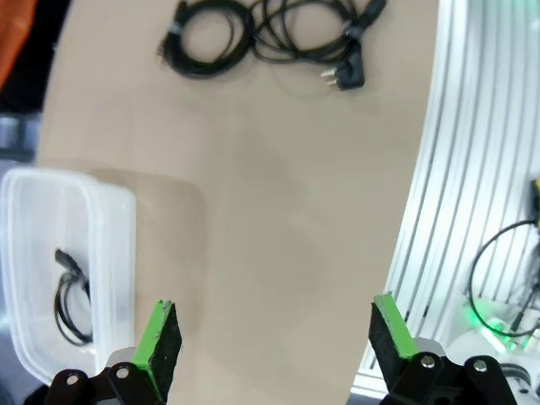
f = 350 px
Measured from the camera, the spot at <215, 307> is 45.4 centimeters away.
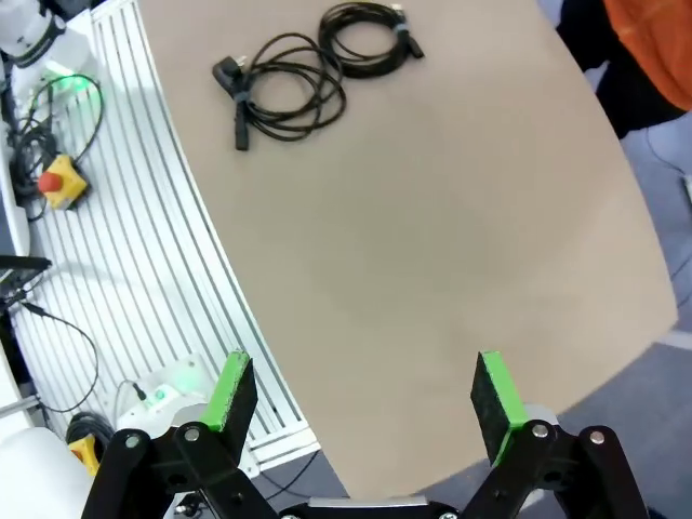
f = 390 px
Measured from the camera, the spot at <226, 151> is 48.3 centimeters away.
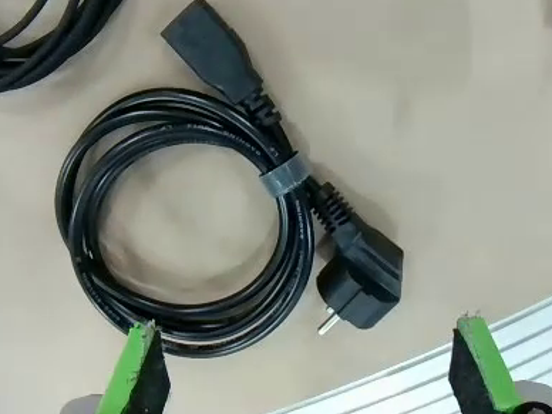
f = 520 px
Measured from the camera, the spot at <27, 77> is 20.1 centimeters away.
